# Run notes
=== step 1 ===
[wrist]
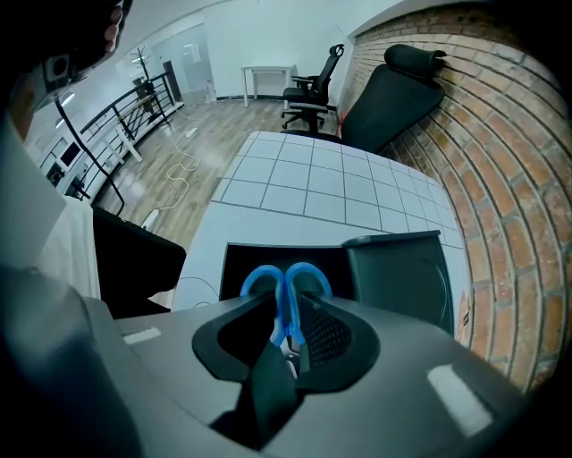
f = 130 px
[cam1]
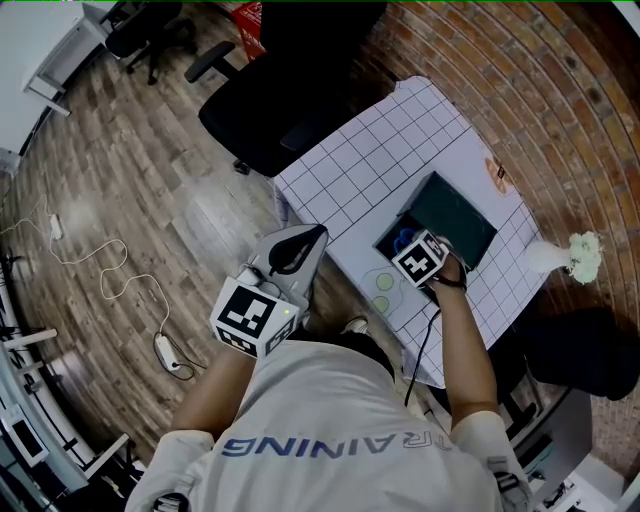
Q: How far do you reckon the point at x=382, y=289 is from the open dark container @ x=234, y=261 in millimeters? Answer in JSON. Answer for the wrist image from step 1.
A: {"estimate_mm": 142}
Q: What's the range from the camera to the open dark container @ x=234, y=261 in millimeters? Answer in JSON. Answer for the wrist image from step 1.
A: {"estimate_mm": 130}
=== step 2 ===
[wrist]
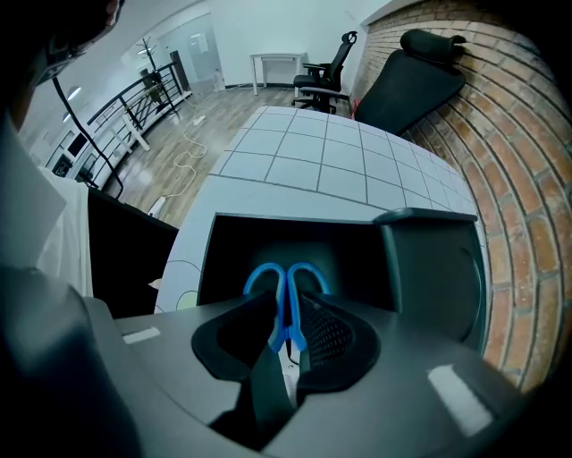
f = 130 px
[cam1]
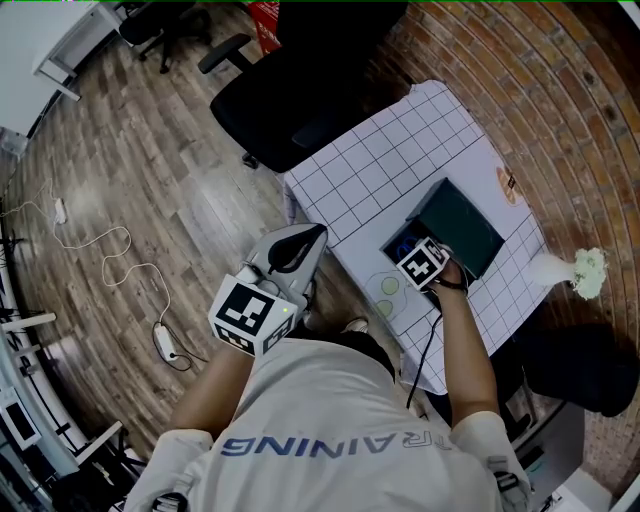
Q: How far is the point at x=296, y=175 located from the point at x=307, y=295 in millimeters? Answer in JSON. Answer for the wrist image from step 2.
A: {"estimate_mm": 141}
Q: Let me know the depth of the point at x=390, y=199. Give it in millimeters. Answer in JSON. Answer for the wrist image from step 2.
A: {"estimate_mm": 160}
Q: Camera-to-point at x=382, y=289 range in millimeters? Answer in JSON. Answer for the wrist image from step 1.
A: {"estimate_mm": 97}
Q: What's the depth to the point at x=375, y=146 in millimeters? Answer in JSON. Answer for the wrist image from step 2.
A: {"estimate_mm": 201}
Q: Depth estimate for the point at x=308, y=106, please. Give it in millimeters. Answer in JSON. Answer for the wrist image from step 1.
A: {"estimate_mm": 679}
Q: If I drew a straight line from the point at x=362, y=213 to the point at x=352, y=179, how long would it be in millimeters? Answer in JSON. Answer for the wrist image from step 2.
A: {"estimate_mm": 52}
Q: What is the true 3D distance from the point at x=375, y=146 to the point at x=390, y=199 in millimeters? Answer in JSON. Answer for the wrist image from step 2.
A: {"estimate_mm": 118}
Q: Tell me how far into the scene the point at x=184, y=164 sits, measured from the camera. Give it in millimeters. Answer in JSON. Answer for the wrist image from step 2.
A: {"estimate_mm": 1189}
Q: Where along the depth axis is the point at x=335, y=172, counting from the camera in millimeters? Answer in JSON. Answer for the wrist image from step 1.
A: {"estimate_mm": 245}
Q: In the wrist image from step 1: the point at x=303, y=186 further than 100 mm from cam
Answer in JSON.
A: {"estimate": true}
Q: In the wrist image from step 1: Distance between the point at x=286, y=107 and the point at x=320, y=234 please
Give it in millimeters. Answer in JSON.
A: {"estimate_mm": 2662}
